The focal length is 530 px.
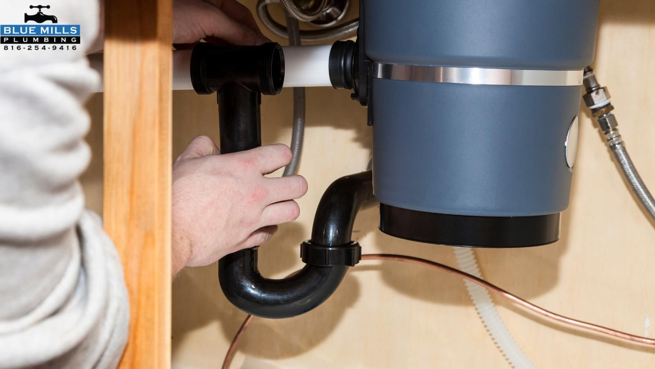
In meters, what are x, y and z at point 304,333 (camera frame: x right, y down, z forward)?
(-0.04, 0.25, 0.89)

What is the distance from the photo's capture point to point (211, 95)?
895mm

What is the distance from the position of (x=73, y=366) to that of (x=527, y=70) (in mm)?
397

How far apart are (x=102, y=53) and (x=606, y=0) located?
0.62 m

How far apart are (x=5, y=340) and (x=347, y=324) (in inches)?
25.5

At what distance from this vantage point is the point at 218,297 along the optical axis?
3.09ft

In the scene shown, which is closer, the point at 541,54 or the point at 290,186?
the point at 541,54

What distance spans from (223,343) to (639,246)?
0.68m

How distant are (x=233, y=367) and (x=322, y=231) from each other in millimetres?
457

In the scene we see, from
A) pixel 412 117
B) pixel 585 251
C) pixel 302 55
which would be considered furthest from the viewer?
pixel 585 251

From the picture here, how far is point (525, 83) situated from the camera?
44 centimetres

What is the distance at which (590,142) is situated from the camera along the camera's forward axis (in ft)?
2.30

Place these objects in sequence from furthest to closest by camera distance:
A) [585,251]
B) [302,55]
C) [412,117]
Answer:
[585,251] > [302,55] > [412,117]

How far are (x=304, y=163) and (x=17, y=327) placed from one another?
0.60 meters

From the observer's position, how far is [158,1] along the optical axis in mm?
367

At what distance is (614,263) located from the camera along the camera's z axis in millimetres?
707

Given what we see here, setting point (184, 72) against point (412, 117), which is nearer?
point (412, 117)

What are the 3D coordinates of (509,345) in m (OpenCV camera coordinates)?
(0.26, 0.23, 0.76)

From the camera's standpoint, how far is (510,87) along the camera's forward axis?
17.3 inches

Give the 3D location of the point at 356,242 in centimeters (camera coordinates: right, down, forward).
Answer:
(3, 7, 62)

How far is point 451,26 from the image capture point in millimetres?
424

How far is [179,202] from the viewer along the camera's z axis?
0.52m

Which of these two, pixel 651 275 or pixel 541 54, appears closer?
pixel 541 54
